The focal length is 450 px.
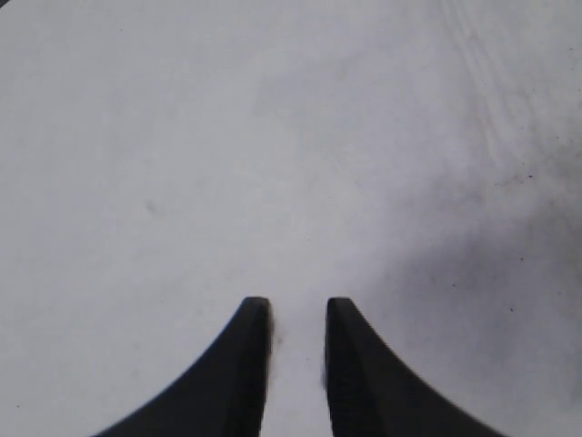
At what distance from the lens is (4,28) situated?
396 mm

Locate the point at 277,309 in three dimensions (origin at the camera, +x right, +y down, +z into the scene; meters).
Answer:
(-0.008, 0.062, 0.253)

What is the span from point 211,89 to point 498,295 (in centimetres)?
20.7

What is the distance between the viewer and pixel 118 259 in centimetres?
30.5

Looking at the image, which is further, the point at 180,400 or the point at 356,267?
the point at 356,267

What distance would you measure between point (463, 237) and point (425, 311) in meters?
0.04

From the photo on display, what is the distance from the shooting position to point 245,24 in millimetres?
293

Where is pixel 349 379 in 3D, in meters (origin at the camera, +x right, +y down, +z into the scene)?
(0.011, 0.035, 0.087)

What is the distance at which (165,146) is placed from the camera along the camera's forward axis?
0.30m

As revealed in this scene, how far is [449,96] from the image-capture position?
23.3 cm

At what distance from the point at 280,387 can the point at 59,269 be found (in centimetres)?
18.6

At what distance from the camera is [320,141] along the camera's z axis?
25.8 centimetres

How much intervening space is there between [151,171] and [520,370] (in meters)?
0.24

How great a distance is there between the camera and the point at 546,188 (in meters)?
0.21

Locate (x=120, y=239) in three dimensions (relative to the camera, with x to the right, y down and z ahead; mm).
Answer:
(-117, 28, 307)

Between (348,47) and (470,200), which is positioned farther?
(348,47)

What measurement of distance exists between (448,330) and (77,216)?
259 mm

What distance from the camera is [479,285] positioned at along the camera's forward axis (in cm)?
21.3

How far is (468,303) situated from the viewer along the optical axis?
214 millimetres

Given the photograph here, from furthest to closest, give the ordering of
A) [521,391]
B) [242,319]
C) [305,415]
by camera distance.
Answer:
1. [305,415]
2. [521,391]
3. [242,319]

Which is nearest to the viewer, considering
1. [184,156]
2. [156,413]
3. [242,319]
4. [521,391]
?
[156,413]

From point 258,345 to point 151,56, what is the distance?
279 mm

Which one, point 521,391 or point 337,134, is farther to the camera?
point 337,134
